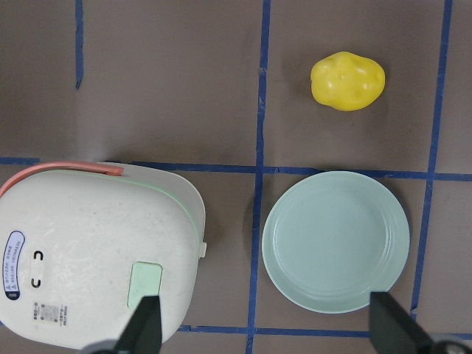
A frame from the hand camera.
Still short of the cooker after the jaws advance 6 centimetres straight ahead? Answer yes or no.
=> Yes
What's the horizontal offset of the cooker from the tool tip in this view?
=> My estimate is 13.5 centimetres to the left.
